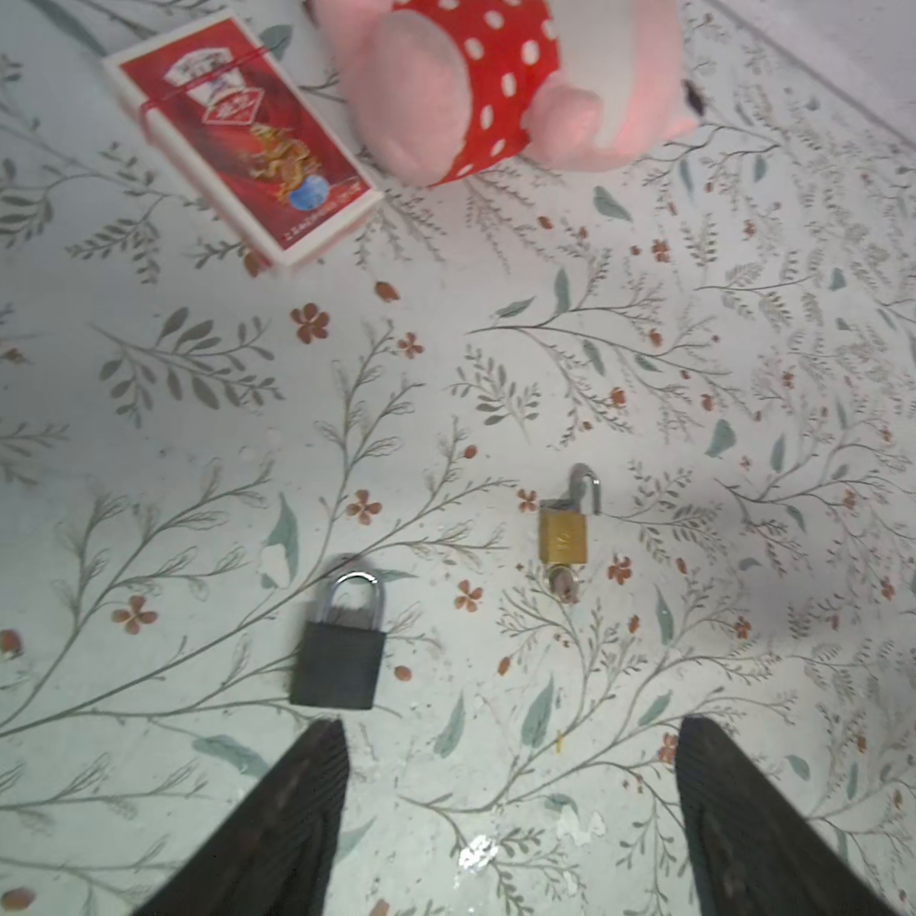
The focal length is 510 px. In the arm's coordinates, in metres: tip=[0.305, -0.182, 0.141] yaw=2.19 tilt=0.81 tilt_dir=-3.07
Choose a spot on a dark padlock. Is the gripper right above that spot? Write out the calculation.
Dark padlock: at (339, 656)
Where the gripper would land: (352, 652)
Error right in the picture ≈ -0.006 m
Error up in the picture ≈ -0.001 m
Picture right, in the arm's axes = (cos(yaw), sin(yaw)) = (cos(2.19), sin(2.19)) = (-0.580, 0.814)
Picture up, in the arm's axes = (-sin(yaw), cos(yaw)) = (-0.814, -0.580)
Move = error right × picture right + error up × picture up = -0.006 × (-0.580, 0.814) + (-0.001) × (-0.814, -0.580) = (0.004, -0.004) m
Target = tip + move = (0.305, -0.182) + (0.004, -0.004) = (0.309, -0.186) m
Length of the move = √(0.004² + (-0.004)²) = 0.006 m
Lined up (within 0.02 m)? 0.006 < 0.02, so yes
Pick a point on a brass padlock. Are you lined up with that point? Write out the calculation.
Brass padlock: at (563, 523)
Where the gripper would land: (352, 652)
Error right in the picture ≈ 0.103 m
Error up in the picture ≈ 0.051 m
Picture right, in the arm's axes = (cos(yaw), sin(yaw)) = (cos(2.19), sin(2.19)) = (-0.580, 0.814)
Picture up, in the arm's axes = (-sin(yaw), cos(yaw)) = (-0.814, -0.580)
Move = error right × picture right + error up × picture up = 0.103 × (-0.580, 0.814) + 0.051 × (-0.814, -0.580) = (-0.101, 0.054) m
Target = tip + move = (0.305, -0.182) + (-0.101, 0.054) = (0.204, -0.128) m
Length of the move = √((-0.101)² + 0.054²) = 0.115 m
Lined up (within 0.02 m)? 0.115 ≥ 0.02, so no
